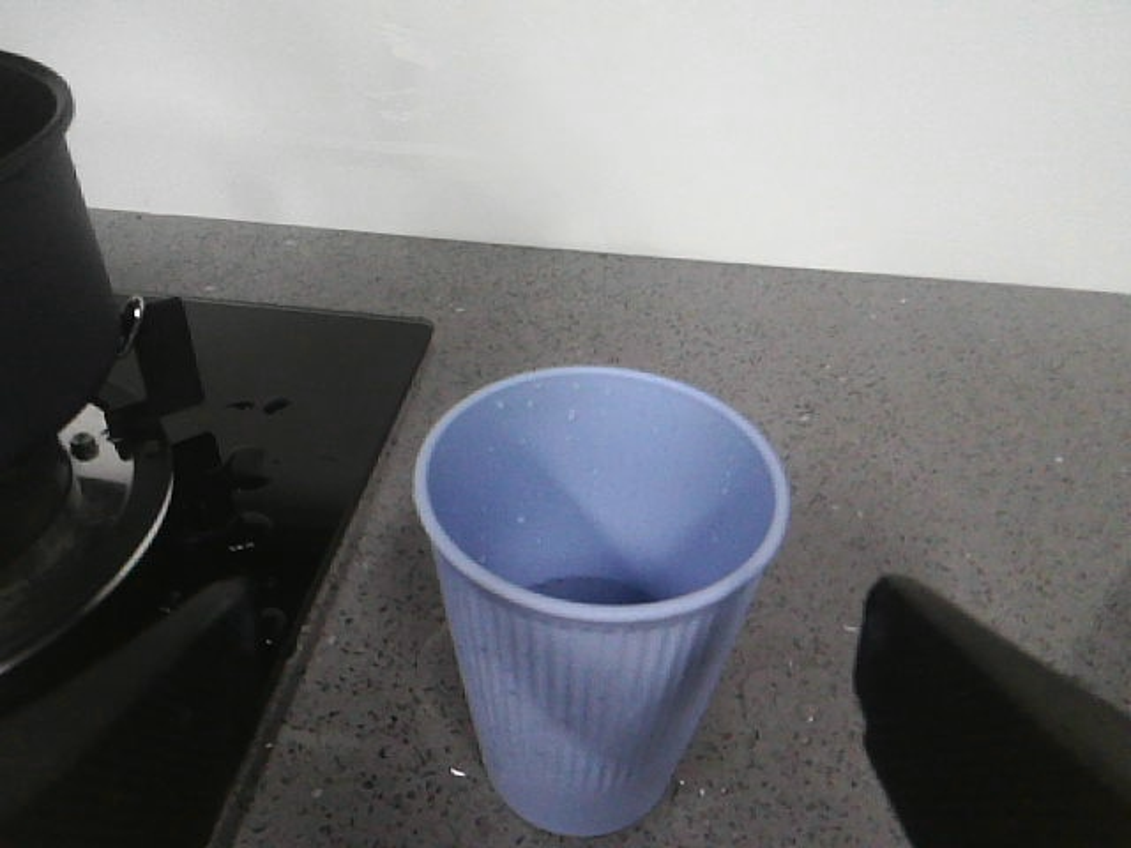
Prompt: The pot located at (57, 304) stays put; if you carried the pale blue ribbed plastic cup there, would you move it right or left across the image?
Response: Left

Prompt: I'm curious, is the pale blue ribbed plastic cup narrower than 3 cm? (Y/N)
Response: N

